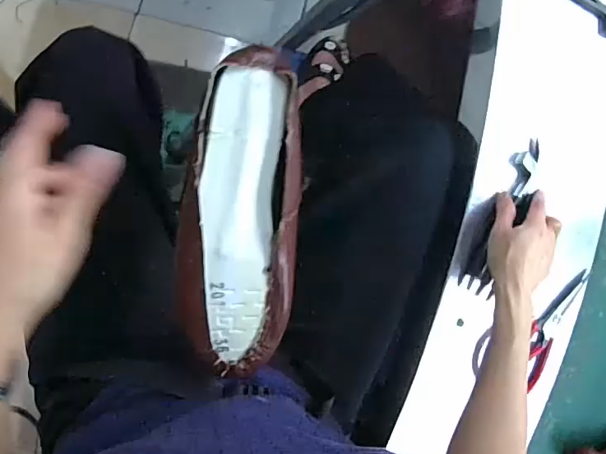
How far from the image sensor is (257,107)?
334 millimetres

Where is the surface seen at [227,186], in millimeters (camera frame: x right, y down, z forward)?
(-50, -27, 332)

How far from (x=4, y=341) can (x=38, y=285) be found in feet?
0.138

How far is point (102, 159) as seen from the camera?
0.918 feet

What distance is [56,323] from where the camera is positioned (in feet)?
1.484

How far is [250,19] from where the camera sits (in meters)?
1.199

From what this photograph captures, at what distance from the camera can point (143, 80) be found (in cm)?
46.0

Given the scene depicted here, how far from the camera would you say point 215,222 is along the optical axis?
33.2cm

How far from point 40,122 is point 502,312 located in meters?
0.416

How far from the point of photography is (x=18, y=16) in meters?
1.014

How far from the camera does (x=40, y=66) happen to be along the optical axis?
1.330 ft

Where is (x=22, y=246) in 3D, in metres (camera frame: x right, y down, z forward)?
(-0.164, 0.010, 0.265)

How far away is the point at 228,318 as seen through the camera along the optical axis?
1.140ft

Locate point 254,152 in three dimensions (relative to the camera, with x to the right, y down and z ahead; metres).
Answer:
(-0.032, -0.050, 0.336)

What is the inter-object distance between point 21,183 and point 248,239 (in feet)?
0.499

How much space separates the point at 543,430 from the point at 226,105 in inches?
24.50
